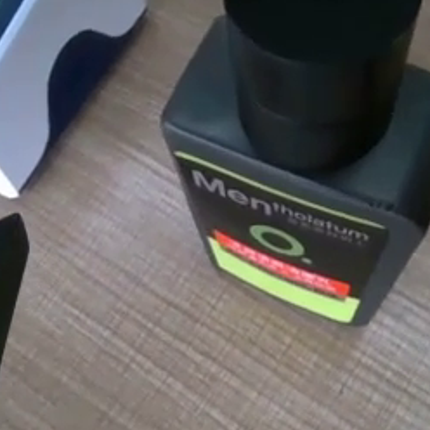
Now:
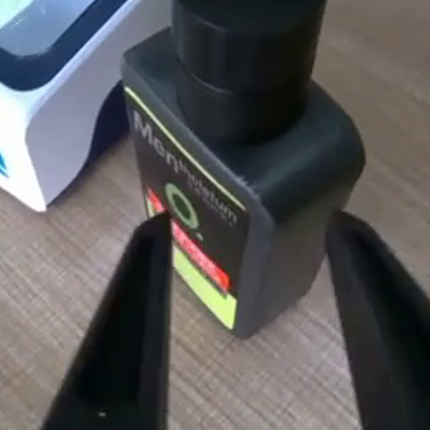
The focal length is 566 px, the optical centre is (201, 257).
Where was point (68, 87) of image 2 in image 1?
[4, 69]
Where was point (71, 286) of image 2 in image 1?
[58, 266]
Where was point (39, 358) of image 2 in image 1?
[37, 342]
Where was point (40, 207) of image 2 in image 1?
[12, 193]
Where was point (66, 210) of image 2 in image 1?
[41, 191]
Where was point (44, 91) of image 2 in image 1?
out of view
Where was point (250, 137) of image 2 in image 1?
moved
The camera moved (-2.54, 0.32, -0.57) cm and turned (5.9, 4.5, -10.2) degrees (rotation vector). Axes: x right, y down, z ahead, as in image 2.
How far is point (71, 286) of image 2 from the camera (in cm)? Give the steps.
Same point in image 1: (58, 266)
Lens distortion: small
With the camera's turn undone = (58, 266) rotated by (-5.9, -4.5, 10.2) degrees = (4, 295)
Shift in x = 4 − 71 = -67 px
Pixels from centre = 4 − 201 = -197 px
Depth = (focal length × move right − pixels from centre × move ahead) ÷ shift = (566 × (-2.54) − (-197) × (-0.57)) ÷ (-67) = (-1437.64 − 112.29) ÷ (-67) = -1549.93 ÷ (-67) = 23.1 cm
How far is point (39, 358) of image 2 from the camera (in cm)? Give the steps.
Same point in image 1: (37, 342)
Lens distortion: small
With the camera's turn undone = (37, 342) rotated by (-5.9, -4.5, 10.2) degrees = (-34, 369)
Shift in x = -34 − 39 = -73 px
Pixels from centre = -34 − 201 = -235 px
Depth = (focal length × move right − pixels from centre × move ahead) ÷ shift = (566 × (-2.54) − (-235) × (-0.57)) ÷ (-73) = (-1437.64 − 133.95) ÷ (-73) = -1571.59 ÷ (-73) = 21.5 cm
